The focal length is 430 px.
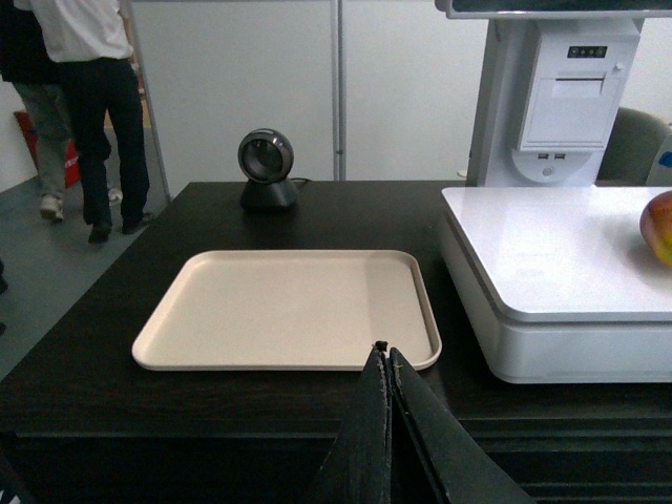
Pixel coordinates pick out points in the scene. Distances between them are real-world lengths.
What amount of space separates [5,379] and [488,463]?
1.566 feet

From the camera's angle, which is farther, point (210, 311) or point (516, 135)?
point (516, 135)

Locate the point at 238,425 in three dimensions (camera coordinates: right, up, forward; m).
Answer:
(-0.090, -0.140, 0.354)

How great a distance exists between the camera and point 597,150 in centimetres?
58.7

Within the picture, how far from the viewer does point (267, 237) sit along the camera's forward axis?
645 millimetres

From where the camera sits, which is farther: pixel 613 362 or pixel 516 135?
pixel 516 135

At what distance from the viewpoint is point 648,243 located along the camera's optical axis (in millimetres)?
391

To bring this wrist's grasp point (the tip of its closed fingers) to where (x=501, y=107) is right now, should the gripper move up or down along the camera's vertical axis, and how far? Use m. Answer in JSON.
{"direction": "up", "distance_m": 0.240}

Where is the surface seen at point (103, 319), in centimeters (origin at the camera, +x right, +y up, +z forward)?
(-27.1, -6.7, 46.9)

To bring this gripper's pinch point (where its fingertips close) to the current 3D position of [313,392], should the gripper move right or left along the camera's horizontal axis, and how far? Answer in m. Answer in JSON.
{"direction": "left", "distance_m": 0.038}

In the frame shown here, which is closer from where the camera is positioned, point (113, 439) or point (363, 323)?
point (113, 439)

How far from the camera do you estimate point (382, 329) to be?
1.466 ft

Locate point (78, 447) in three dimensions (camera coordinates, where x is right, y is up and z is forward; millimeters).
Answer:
(-237, -167, 371)

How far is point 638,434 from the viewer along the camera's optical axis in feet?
1.152

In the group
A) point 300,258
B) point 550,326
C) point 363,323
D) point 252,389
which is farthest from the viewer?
point 300,258

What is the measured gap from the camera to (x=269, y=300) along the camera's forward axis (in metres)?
0.498

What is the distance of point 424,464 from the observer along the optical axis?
0.067 meters

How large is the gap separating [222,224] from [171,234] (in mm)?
79

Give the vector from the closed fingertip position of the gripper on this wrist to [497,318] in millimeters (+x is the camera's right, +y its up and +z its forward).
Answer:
(117, -26, 252)

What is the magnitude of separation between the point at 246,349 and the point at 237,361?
19mm

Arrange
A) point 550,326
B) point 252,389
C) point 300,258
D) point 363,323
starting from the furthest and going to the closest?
point 300,258, point 363,323, point 252,389, point 550,326

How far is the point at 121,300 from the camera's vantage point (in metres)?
0.500

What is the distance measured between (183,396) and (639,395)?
40.0cm

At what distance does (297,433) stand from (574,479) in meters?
0.248

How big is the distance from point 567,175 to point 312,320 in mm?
451

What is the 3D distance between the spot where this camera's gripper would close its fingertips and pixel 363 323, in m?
0.358

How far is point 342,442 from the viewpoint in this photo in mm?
70
